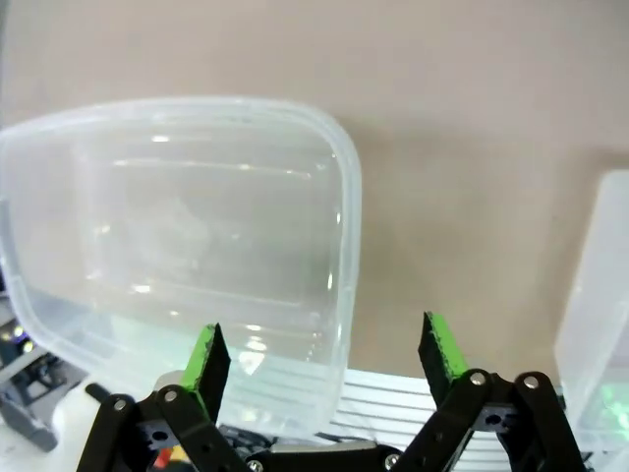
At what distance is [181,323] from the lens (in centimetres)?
33.7

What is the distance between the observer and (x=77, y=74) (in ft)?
0.92

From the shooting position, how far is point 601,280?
0.741 ft

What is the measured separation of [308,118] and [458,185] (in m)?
0.12

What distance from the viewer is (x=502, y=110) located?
211mm

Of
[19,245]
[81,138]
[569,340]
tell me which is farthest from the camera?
[19,245]

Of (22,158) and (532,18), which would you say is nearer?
(532,18)

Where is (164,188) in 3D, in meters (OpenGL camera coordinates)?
(-0.132, 0.048, -0.293)

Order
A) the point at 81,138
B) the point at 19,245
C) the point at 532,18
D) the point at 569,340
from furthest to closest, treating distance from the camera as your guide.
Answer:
the point at 19,245, the point at 81,138, the point at 569,340, the point at 532,18

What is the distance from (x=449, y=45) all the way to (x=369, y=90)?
66mm

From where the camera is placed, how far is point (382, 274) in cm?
27.0

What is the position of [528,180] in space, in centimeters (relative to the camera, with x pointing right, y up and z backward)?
(15.2, 4.5, -22.1)

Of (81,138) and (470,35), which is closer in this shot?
(470,35)

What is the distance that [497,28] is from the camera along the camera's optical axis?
19.3 cm

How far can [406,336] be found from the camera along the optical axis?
11.13 inches

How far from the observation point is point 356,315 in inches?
11.25

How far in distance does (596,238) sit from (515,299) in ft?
0.28

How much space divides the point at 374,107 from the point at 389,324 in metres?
0.17

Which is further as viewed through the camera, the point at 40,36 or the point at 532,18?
the point at 40,36

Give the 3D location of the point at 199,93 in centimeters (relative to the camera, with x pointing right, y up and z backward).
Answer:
(-9.2, 11.9, -25.9)

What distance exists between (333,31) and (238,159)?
0.12 meters

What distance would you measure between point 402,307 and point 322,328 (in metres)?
0.07

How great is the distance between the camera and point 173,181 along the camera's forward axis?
28.8cm
